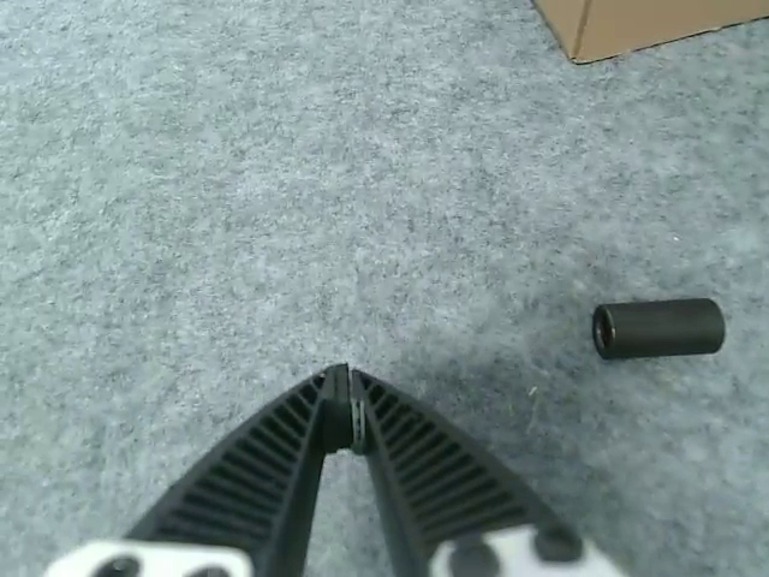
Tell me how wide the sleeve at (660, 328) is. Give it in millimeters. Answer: Somewhere near 17 mm.
